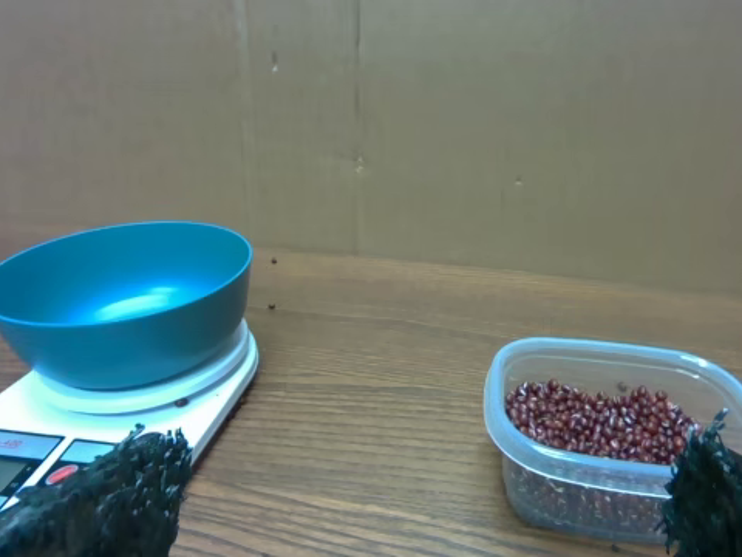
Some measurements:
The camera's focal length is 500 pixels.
Is the white scale near (x=42, y=430) situated farther than 60 cm from the tips of the gripper's fingers, straight-line?
Answer:
nope
moving the gripper right: does that increase its distance from the blue bowl near (x=115, y=304)?
Answer:
yep
Which way in the image, up or down, should the robot move the blue bowl near (x=115, y=304) to put it at the white scale near (x=42, y=430)?
Answer:
down
